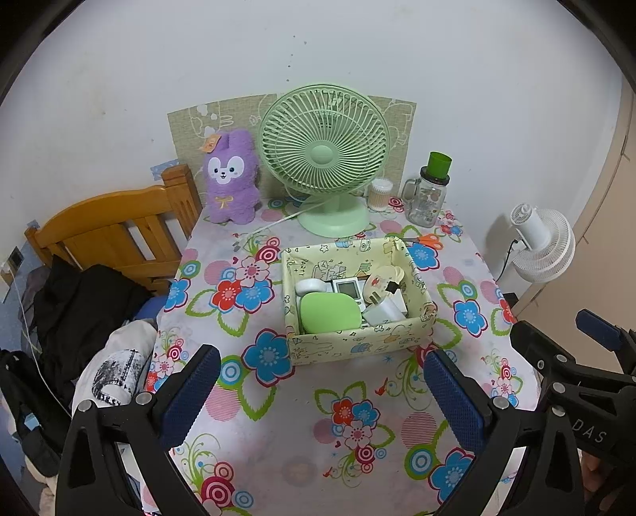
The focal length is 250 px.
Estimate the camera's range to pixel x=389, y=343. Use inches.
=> 12.7
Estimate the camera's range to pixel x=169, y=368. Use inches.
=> 13.0
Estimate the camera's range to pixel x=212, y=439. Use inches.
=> 10.5
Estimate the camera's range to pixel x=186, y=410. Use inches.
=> 2.8
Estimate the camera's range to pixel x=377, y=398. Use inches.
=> 12.4
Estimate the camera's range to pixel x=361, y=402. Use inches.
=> 12.4
